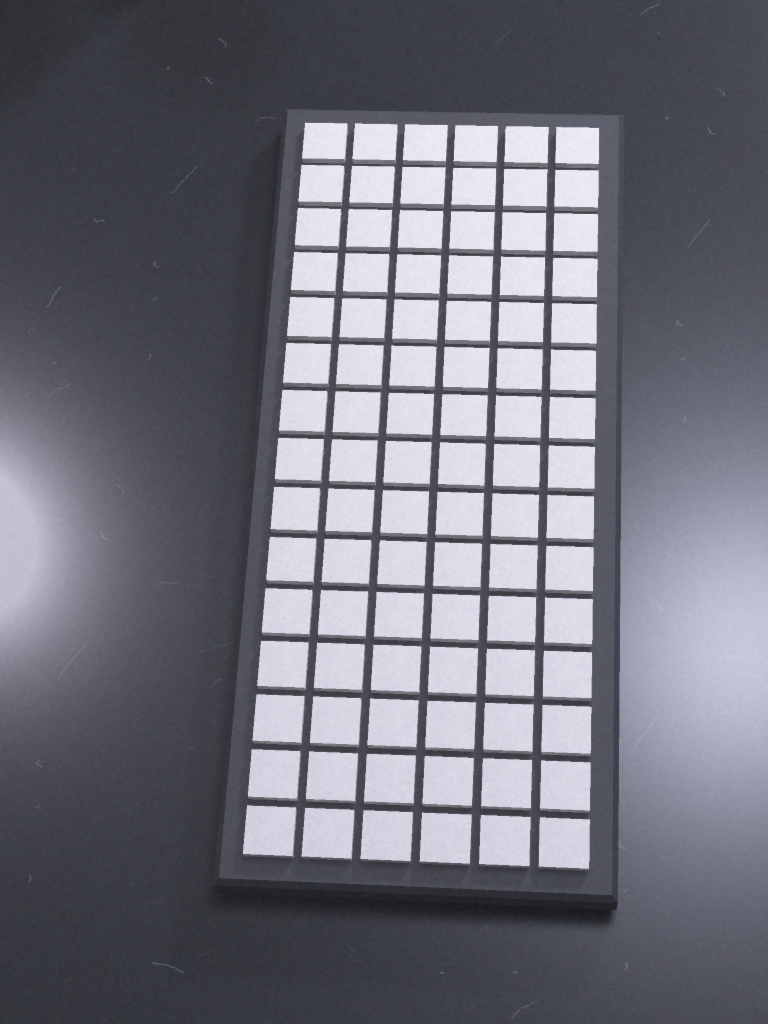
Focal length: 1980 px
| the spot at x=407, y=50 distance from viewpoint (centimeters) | 78 |
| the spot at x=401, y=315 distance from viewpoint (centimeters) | 71 |
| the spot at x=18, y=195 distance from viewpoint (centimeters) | 76 |
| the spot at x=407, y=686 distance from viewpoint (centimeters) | 66 |
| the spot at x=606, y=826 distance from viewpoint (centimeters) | 64 |
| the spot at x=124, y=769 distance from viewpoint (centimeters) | 67 |
